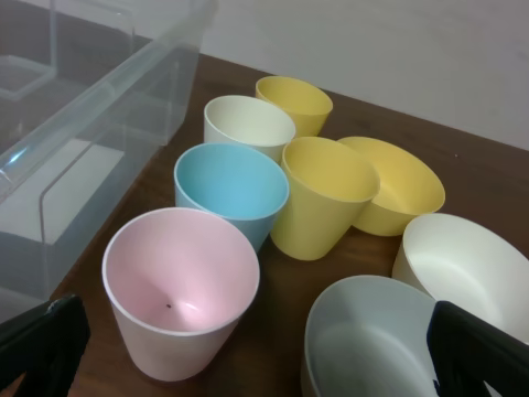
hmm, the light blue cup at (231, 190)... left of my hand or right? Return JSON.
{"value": "left"}

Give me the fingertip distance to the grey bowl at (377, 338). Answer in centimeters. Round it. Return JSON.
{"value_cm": 20}

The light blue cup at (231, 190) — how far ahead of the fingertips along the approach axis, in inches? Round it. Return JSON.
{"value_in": 7}

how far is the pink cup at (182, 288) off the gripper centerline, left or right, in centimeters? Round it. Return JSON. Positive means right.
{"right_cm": -5}

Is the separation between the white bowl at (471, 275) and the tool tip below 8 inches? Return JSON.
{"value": false}

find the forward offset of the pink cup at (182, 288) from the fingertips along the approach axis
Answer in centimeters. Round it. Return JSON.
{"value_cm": 12}

